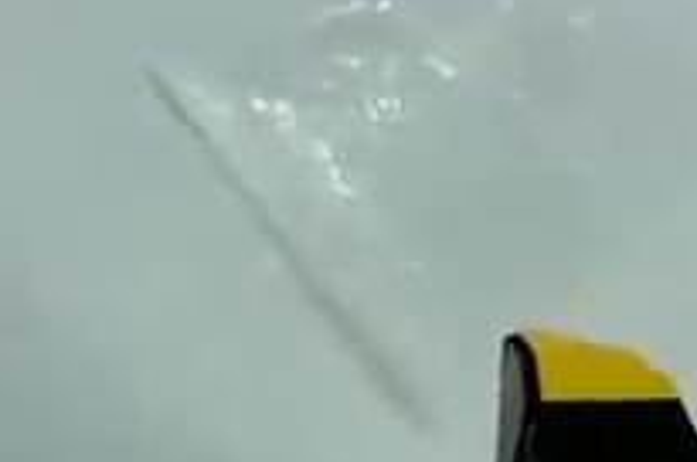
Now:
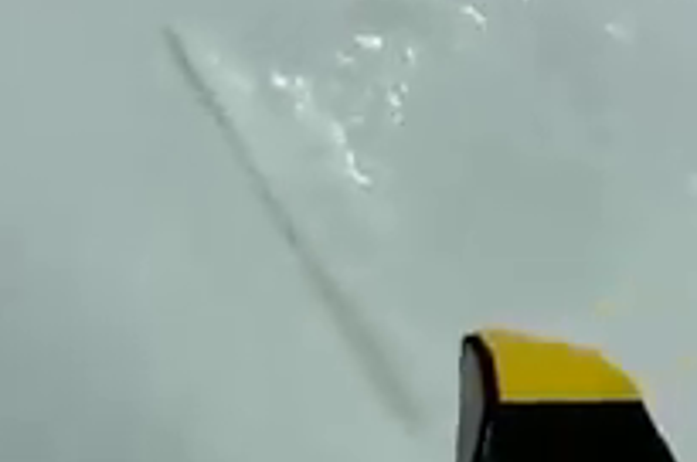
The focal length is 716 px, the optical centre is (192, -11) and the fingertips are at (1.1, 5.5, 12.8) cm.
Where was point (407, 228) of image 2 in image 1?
[397, 234]
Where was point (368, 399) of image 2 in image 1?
[371, 400]
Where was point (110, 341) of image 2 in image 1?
[108, 363]
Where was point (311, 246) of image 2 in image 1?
[303, 259]
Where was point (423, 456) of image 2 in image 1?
[435, 453]
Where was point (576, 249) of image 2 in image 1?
[565, 239]
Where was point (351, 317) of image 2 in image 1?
[349, 324]
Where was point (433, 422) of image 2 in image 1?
[443, 419]
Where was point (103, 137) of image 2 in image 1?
[93, 173]
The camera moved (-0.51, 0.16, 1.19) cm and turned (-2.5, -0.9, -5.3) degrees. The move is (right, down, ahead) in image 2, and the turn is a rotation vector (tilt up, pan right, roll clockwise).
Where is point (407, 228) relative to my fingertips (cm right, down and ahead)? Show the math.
In image 1: (397, 234)
Lens distortion: too large to triangulate
Depth ≈ 21.8 cm
Right of the camera ≈ 7.0 cm
Down from the camera ≈ 7.8 cm
Offset = (right, down, depth) − fingertips = (7.0, 7.8, 21.8) − (1.1, 5.5, 12.8) = (5.9, 2.3, 9.0) cm
Between the fingers? no
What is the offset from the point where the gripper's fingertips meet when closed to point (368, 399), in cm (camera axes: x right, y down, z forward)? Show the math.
In image 1: (371, 400)
Lens distortion: too large to triangulate
Depth ≈ 17.0 cm
Right of the camera ≈ 4.9 cm
Down from the camera ≈ 11.3 cm
Offset = (right, down, depth) − fingertips = (4.9, 11.3, 17.0) − (1.1, 5.5, 12.8) = (3.8, 5.8, 4.2) cm
Between the fingers? no
